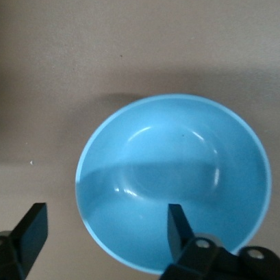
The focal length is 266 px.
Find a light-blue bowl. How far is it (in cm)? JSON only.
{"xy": [176, 175], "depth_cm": 22.4}
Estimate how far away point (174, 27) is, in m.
0.214
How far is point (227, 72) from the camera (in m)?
0.220
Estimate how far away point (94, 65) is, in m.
0.221
